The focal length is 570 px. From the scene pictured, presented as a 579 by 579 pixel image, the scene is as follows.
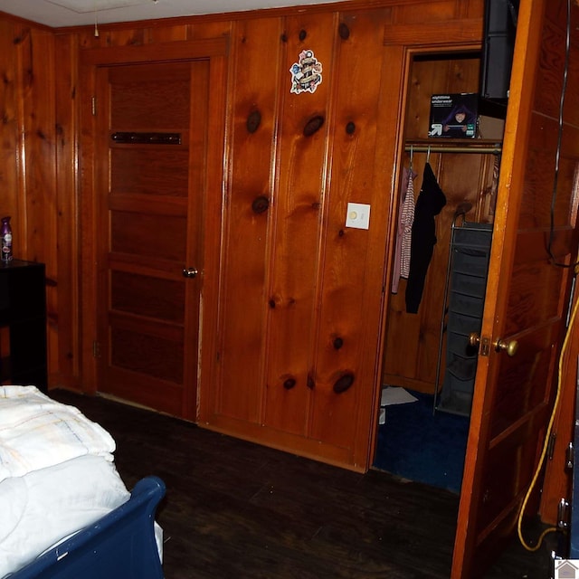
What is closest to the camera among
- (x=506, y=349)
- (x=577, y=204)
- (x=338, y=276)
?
(x=506, y=349)

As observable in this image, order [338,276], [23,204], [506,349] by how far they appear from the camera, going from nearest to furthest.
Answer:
[506,349] → [338,276] → [23,204]

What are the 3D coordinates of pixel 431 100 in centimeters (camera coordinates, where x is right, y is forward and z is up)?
(93, 378, 124)

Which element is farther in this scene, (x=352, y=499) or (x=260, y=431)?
(x=260, y=431)

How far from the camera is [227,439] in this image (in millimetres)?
3211

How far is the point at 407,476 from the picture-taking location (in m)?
2.90

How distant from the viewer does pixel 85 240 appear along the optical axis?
3.63 metres

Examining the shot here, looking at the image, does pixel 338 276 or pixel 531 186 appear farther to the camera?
pixel 338 276

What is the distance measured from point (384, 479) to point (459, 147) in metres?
2.07

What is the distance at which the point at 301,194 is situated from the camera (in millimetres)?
2918

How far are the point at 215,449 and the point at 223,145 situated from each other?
1.63 meters

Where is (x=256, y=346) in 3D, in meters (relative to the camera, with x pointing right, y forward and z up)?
(-0.18, 3.13, -0.31)

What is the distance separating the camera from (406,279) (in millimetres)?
4082

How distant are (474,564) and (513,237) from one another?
3.84 ft

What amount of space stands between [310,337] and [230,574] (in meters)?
1.23

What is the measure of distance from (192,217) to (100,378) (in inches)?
50.6

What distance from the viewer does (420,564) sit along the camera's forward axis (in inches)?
88.1

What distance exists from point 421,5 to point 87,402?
2.91 metres

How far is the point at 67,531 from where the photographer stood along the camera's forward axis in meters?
1.37

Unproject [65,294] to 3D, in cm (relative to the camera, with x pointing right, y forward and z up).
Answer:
(-146, 374, -3)

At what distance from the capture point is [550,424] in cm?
233

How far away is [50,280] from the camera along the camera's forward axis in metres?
3.71

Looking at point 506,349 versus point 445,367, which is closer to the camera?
point 506,349
